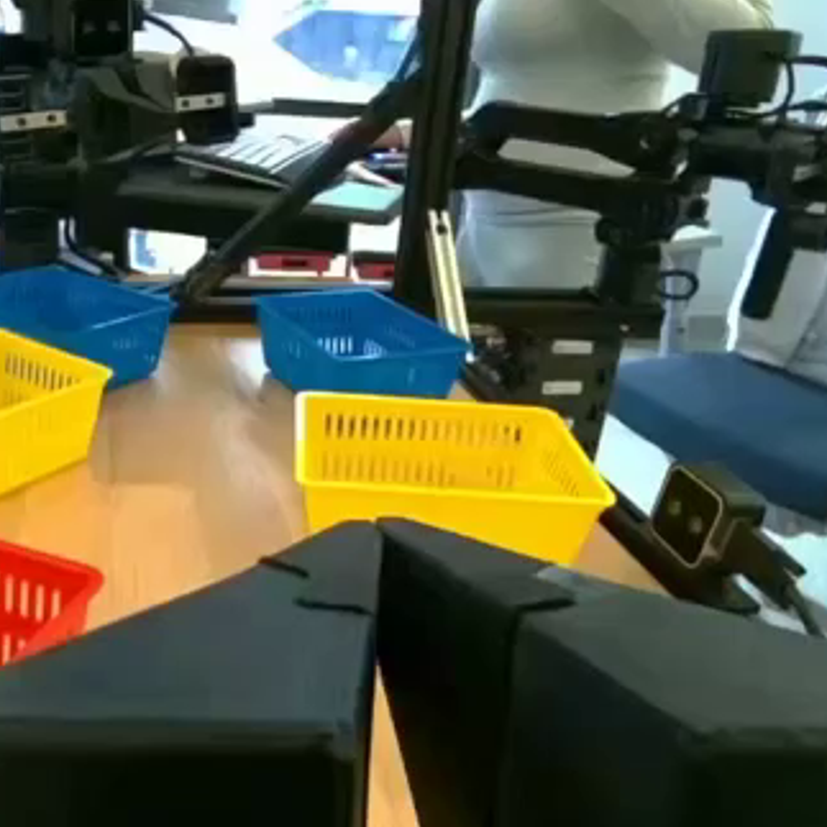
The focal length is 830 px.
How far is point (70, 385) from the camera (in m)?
0.520
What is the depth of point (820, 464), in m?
1.165
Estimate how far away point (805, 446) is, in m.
1.217
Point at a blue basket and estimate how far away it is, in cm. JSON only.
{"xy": [352, 331], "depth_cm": 72.4}
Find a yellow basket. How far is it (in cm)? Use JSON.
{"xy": [477, 469], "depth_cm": 50.5}
